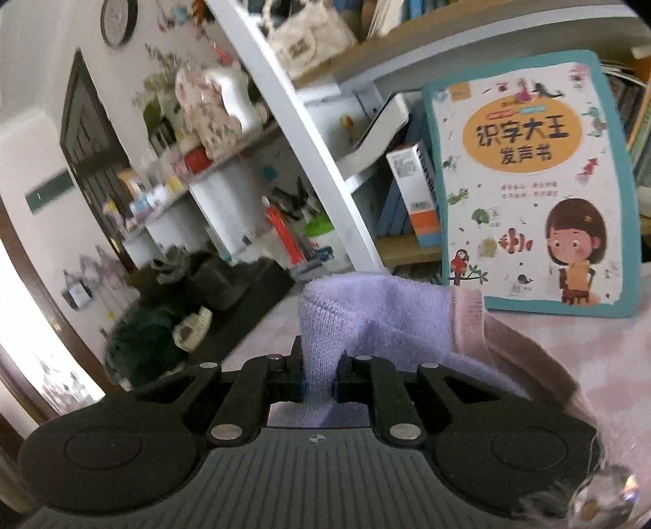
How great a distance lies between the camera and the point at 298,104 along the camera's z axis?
0.354m

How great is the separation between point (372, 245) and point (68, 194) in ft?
8.463

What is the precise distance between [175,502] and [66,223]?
2688 millimetres

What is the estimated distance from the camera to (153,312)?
1.882 feet

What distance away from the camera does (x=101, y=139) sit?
1.253 m

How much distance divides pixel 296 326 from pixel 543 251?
1.212 ft

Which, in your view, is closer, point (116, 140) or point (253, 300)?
point (253, 300)

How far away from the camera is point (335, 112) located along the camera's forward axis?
0.469 m

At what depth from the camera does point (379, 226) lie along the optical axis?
1.536ft

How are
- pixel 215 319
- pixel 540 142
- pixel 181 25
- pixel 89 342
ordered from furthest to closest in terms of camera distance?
pixel 89 342 > pixel 181 25 > pixel 215 319 > pixel 540 142

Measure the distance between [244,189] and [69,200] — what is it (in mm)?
2103

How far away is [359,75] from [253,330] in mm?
464

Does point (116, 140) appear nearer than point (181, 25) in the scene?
No

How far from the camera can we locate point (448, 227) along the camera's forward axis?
312 millimetres

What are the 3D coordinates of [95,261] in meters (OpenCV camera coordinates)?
(-1.774, -0.080, 1.979)

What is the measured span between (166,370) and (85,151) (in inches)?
72.18

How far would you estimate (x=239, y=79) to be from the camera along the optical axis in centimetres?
38.7

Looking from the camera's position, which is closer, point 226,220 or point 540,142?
point 540,142

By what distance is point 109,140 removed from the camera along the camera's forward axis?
1.216m

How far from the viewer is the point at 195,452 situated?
0.047 meters

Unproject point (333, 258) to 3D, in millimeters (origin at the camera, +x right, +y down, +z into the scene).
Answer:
(32, -23, 540)

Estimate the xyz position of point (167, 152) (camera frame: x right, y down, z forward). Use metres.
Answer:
(-0.359, -0.286, 0.630)

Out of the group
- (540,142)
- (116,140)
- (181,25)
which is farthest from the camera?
(116,140)
